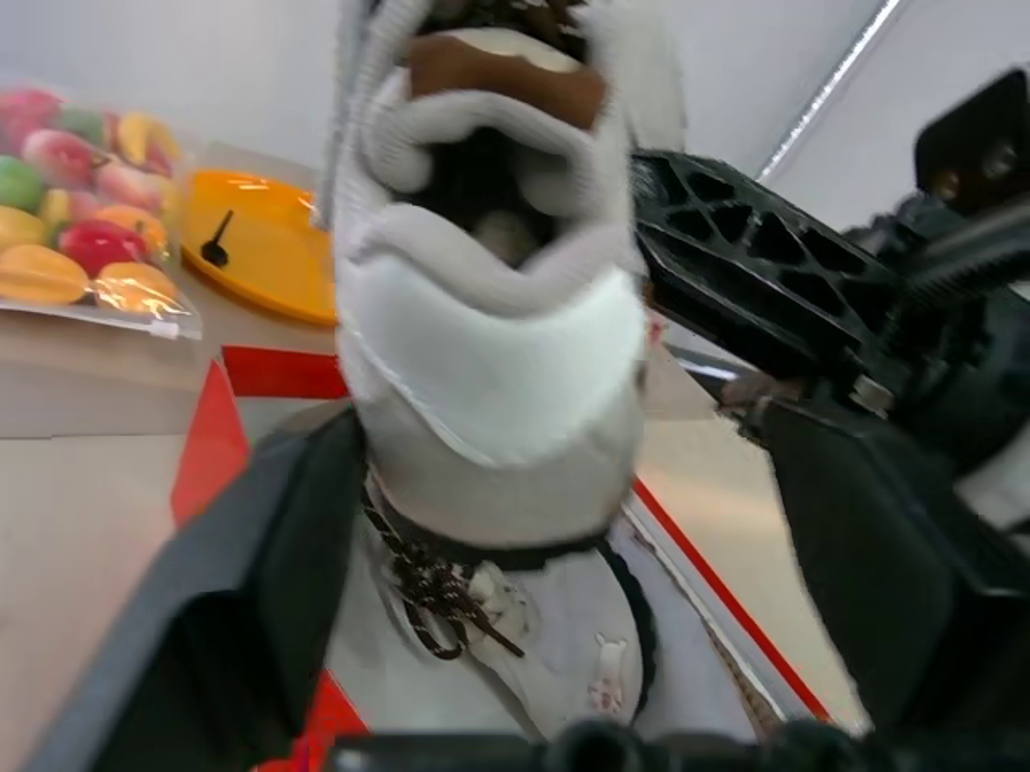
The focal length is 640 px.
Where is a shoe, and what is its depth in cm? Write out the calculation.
Pixel: (473, 200)
Opposite edges: (340, 355), (641, 370)
Size in pixels = √((641 - 340)² + (370 - 355)²) = 301 px
Physical size ≈ 4.3 cm
Depth = focal length × physical size / size in pixels = 640 × 4.3 / 301 = 9.1 cm
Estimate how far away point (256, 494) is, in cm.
7.1
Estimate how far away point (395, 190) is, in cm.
8.9
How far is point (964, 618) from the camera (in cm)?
6.1
